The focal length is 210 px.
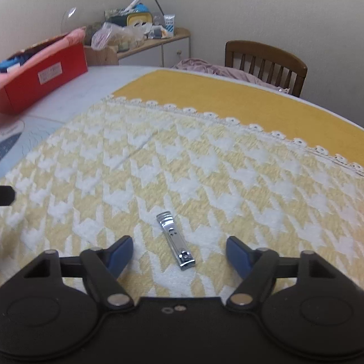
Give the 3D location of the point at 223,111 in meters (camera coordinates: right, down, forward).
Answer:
(0.067, -0.115, 0.319)

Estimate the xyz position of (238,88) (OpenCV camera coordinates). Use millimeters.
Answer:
(115, -194, 389)

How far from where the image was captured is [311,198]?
19.8 centimetres

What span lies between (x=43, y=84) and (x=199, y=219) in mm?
555

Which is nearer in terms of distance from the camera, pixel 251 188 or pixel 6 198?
pixel 6 198

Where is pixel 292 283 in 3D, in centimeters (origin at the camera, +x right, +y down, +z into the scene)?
(8.3, 7.5, 12.8)

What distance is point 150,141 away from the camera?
265 millimetres

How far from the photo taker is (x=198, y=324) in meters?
0.046

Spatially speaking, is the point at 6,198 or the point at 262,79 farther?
the point at 262,79

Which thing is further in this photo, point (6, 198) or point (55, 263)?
point (6, 198)

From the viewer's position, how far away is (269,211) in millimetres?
189

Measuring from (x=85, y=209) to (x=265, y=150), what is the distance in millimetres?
224

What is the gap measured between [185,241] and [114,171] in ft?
0.379

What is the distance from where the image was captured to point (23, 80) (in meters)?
0.364

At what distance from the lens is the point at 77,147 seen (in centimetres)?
26.6

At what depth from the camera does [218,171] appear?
0.227m

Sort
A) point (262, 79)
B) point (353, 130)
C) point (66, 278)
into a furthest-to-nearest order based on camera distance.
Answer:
1. point (262, 79)
2. point (353, 130)
3. point (66, 278)

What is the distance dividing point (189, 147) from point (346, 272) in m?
0.227

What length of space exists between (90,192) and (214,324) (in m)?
0.196

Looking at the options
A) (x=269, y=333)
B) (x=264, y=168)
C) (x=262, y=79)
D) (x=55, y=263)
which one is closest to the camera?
(x=269, y=333)

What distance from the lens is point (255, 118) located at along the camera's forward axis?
0.305 m

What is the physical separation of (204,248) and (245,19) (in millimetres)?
1099

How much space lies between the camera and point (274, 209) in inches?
7.48
